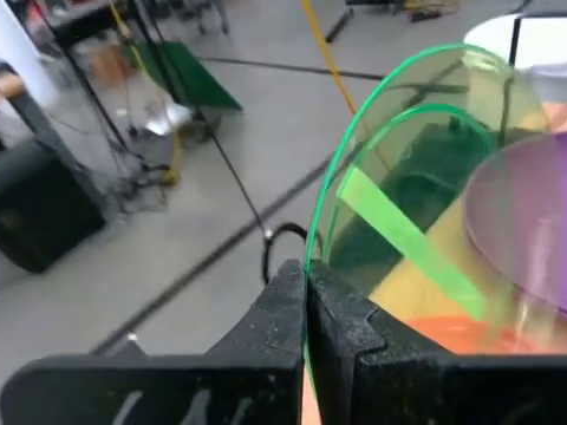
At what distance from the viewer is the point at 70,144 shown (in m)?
2.607

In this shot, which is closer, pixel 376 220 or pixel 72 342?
pixel 376 220

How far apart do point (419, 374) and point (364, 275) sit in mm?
94

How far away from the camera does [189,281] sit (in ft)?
5.506

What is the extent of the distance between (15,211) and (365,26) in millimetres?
3190

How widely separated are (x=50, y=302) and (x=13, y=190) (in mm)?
582

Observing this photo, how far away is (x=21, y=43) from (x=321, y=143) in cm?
238.8

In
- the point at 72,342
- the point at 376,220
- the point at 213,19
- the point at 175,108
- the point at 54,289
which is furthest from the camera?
the point at 213,19

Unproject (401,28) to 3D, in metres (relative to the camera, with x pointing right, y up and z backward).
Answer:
(0.986, 1.544, -3.246)

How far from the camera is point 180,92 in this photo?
2.724m

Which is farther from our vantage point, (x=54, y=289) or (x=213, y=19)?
(x=213, y=19)

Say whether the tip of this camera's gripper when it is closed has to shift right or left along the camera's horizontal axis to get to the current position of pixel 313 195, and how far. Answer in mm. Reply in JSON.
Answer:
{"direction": "right", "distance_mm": 138}

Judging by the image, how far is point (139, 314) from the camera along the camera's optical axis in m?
1.610

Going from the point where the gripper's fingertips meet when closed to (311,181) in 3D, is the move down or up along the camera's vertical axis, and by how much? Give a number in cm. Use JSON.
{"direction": "up", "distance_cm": 17.8}

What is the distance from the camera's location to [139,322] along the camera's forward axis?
158.1 centimetres

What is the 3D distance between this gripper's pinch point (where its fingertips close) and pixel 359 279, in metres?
0.031

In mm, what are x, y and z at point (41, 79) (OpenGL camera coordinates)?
(-1883, 1036, -2906)

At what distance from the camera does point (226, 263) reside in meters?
1.695

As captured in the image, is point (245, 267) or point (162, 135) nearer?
point (245, 267)

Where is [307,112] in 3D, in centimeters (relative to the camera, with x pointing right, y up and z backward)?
(15.7, 65.5, -253.0)

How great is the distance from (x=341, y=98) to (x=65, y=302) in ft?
6.581

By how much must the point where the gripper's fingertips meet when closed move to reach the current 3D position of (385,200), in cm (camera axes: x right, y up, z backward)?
(3.0, 2.5, -2.8)

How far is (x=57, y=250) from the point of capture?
81.16 inches

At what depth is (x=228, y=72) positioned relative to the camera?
3.590m

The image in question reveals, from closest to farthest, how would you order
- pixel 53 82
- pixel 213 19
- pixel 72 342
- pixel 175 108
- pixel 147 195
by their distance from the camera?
pixel 72 342
pixel 147 195
pixel 175 108
pixel 53 82
pixel 213 19

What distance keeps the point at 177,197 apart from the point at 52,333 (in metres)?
0.933

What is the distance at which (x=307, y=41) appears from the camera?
363.4 cm
